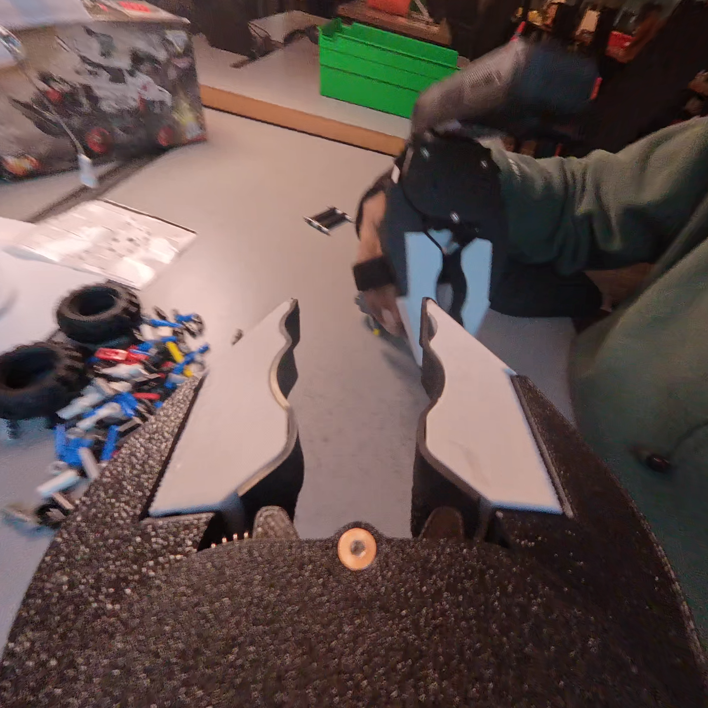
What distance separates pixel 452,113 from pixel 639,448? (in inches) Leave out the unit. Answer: 10.6
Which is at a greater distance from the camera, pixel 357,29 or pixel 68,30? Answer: pixel 357,29
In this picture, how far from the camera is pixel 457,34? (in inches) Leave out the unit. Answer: 108.7
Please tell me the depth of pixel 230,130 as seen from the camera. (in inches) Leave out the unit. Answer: 22.2
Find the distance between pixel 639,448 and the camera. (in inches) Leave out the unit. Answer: 9.7
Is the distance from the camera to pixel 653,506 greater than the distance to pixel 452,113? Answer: Yes
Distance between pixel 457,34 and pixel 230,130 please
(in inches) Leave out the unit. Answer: 136.7
